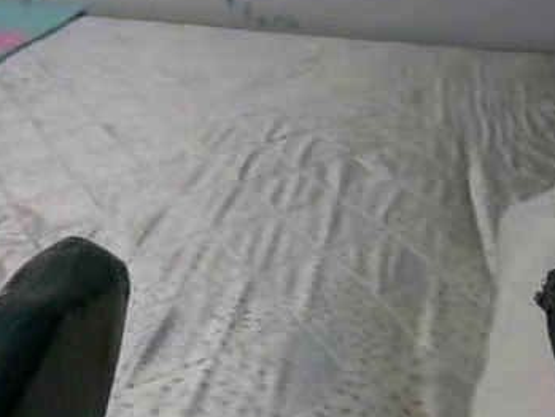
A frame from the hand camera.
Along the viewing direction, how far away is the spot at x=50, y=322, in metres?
About 0.070 m
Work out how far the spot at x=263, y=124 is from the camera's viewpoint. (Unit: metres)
About 1.079 m
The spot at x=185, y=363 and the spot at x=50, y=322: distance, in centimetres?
About 57.6 cm
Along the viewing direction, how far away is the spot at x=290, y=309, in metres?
About 0.695 m
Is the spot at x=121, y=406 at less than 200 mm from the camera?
No
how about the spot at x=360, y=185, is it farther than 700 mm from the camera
Yes
